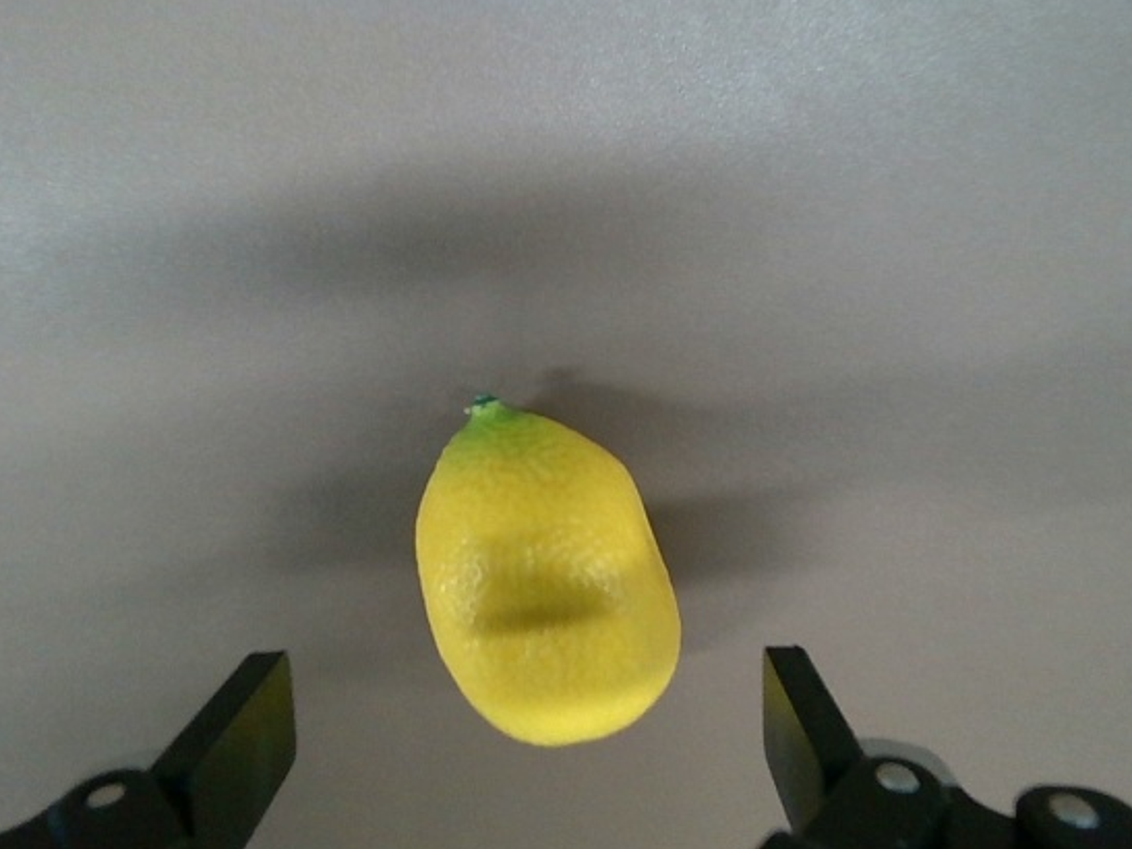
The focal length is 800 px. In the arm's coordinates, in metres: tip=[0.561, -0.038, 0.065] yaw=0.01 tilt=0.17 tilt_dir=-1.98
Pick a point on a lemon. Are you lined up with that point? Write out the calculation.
Lemon: pixel (547, 582)
Spot straight below the gripper: (538, 613)
Offset right in the picture: about 0.002 m
Offset up in the picture: about 0.006 m
Picture right, in the arm's axes = (cos(yaw), sin(yaw)) = (cos(0.01), sin(0.01)) = (1.000, 0.010)
Picture up, in the arm's axes = (-sin(yaw), cos(yaw)) = (-0.010, 1.000)
Move = offset right * picture right + offset up * picture up = 0.002 * (1.000, 0.010) + 0.006 * (-0.010, 1.000) = (0.002, 0.006) m
New position = tip + move = (0.561, -0.038) + (0.002, 0.006) = (0.563, -0.032) m
Length of the move = sqrt(0.002^2 + 0.006^2) = 0.006 m
Lined up (within 0.02 m)? 0.006 < 0.02, so yes
